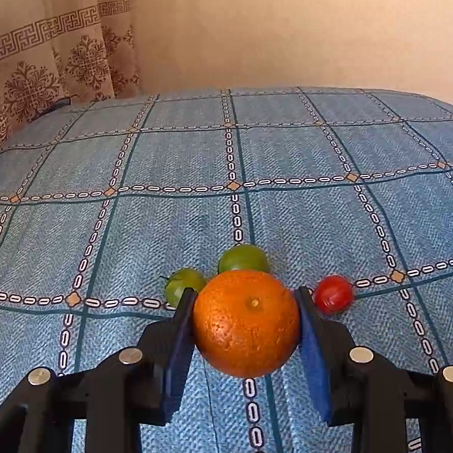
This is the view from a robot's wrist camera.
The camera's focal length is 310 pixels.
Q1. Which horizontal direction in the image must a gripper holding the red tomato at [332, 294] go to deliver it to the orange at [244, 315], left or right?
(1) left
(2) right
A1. 1

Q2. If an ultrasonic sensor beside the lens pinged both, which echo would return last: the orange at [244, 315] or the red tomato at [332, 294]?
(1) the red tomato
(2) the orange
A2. 1

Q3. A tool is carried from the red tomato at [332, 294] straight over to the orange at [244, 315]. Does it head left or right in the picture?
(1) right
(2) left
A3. 2

